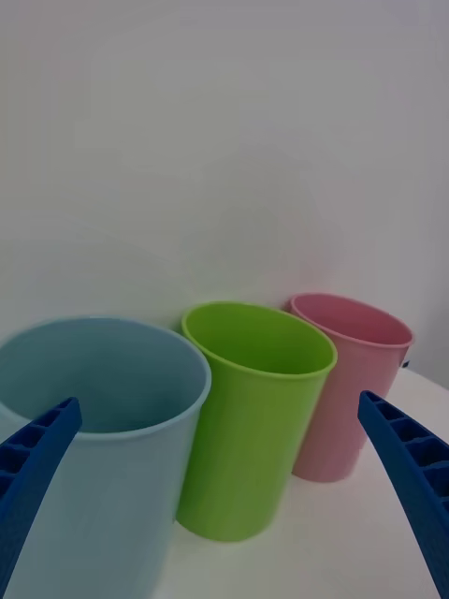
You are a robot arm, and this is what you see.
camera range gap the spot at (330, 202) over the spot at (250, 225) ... 72 mm
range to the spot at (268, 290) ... 502 mm
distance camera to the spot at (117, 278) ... 358 mm
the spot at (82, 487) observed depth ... 231 mm
